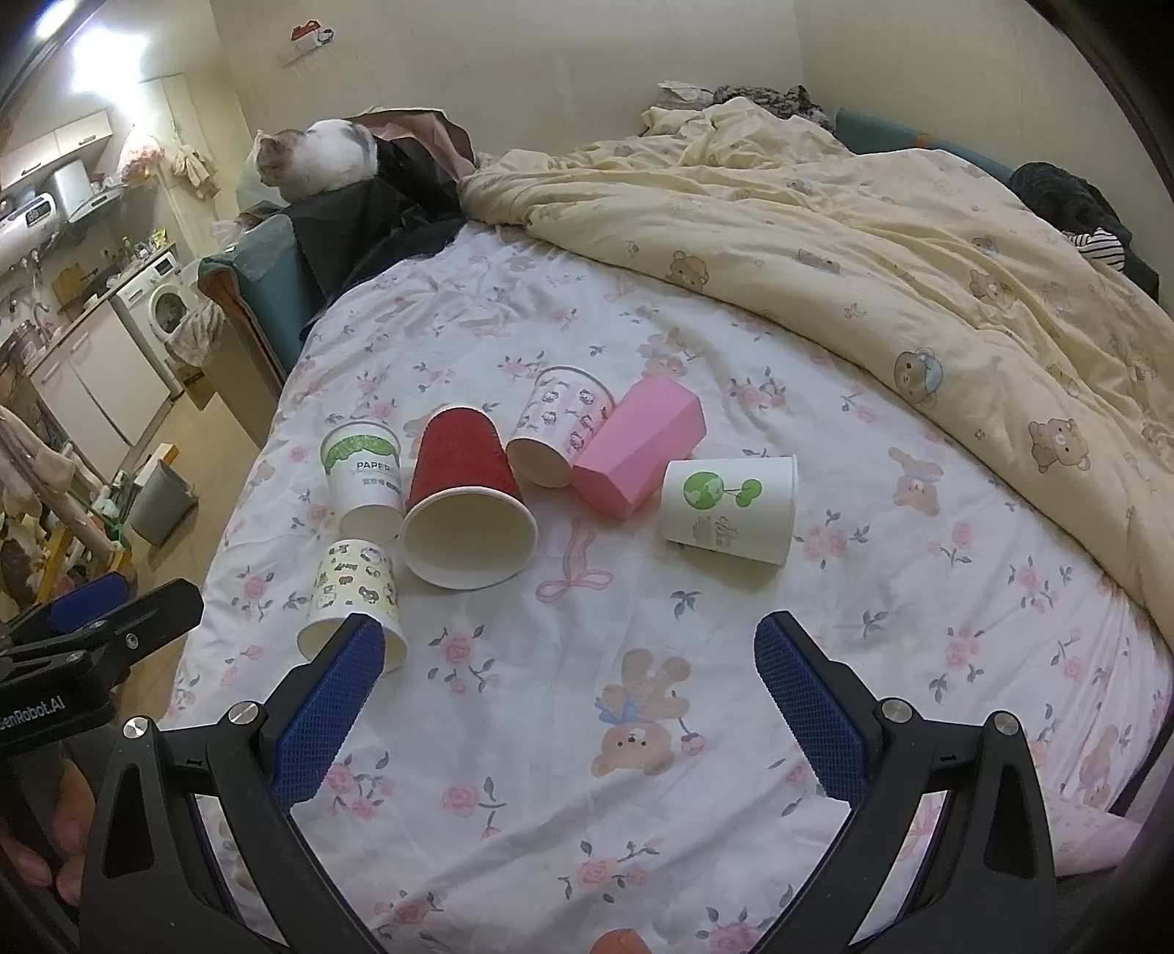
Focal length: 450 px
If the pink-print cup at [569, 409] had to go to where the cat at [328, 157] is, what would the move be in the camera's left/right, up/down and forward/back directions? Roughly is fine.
18 in to the left, 23 in up, 11 in forward
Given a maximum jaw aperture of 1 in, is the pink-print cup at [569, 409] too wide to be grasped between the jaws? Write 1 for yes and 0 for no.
1
